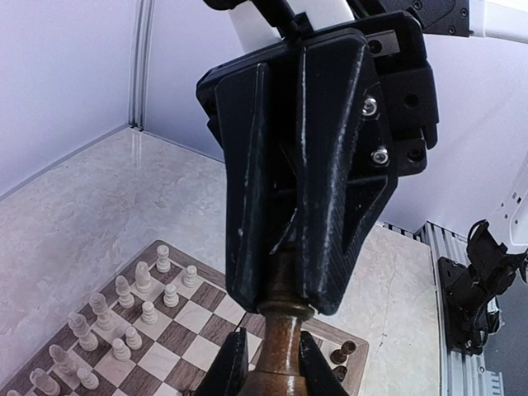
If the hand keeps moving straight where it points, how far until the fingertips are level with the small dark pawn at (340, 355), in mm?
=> Roughly 102 mm.
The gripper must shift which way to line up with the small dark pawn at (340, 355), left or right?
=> Right, as far as I can tell.
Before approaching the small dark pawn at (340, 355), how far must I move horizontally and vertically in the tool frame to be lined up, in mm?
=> You'd move 76 mm right and 170 mm down.
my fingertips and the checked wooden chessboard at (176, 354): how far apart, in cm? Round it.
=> It's 19 cm.
